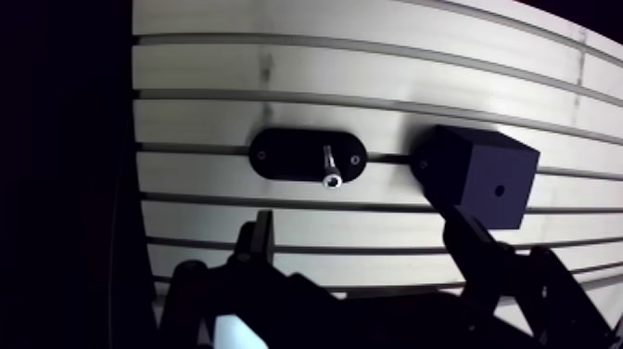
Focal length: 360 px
the holder seen at x=286, y=153 z distance from camera:
0.306 meters
measured depth of point x=597, y=187:
0.348 meters
further back: point x=405, y=250 or the block seen at x=476, y=174:
Point x=405, y=250
distance from camera to the bolt seen at x=329, y=169:
0.275 meters
point-to-point distance the holder seen at x=286, y=153–the bolt seen at x=329, y=169:
0.048 meters
point x=440, y=78 camera depth:
0.300 meters
